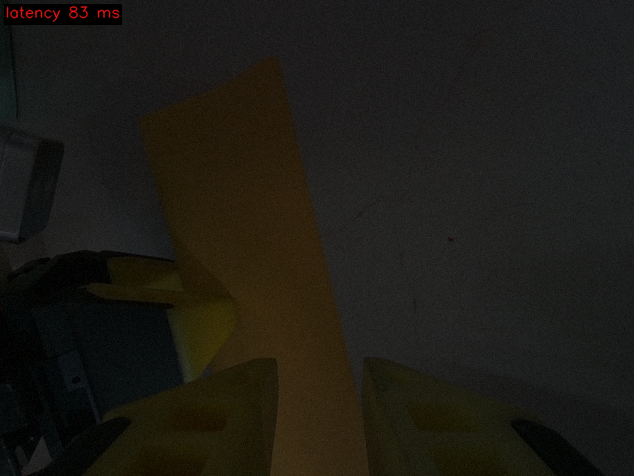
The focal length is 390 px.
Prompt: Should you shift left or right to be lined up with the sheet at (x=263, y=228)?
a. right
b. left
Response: b

